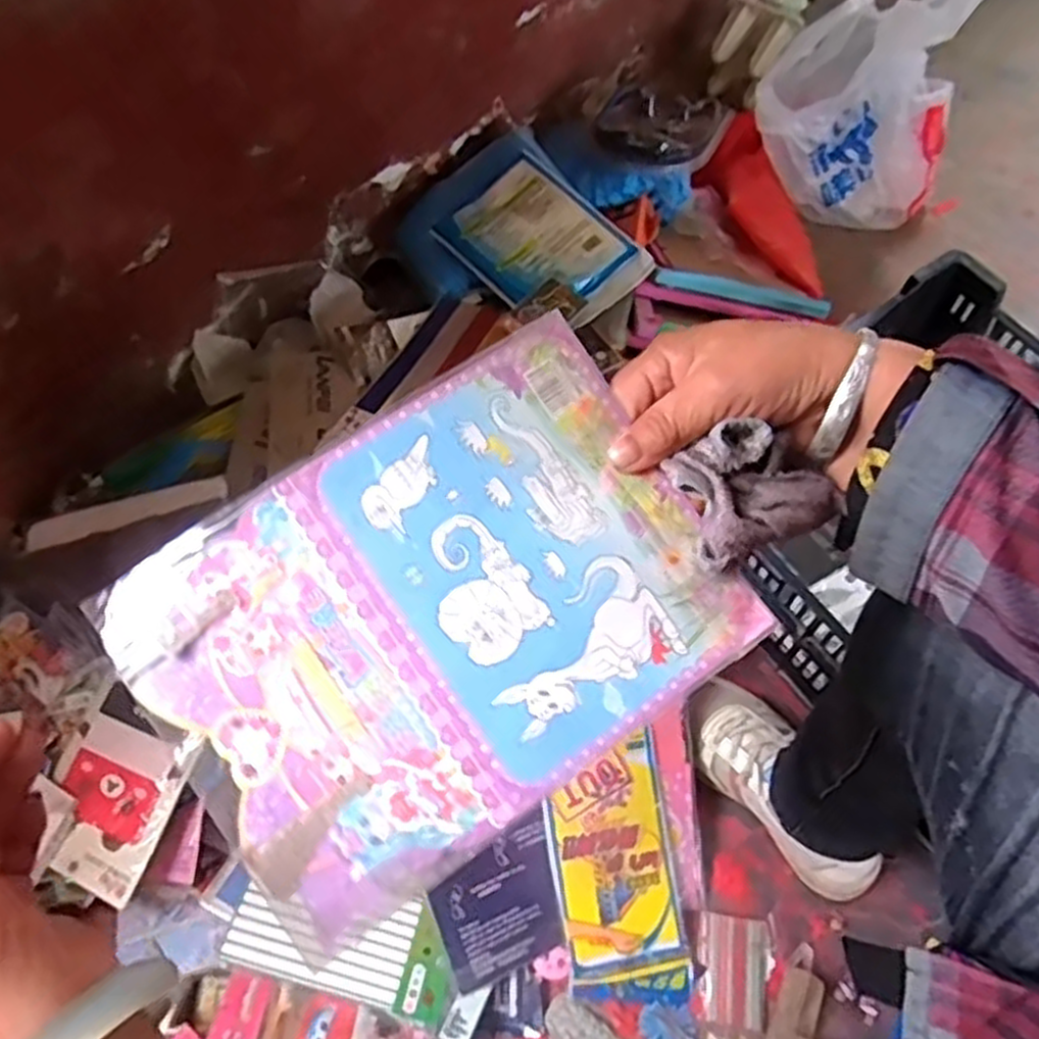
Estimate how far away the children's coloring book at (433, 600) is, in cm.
34.0
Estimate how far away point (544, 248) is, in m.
0.885
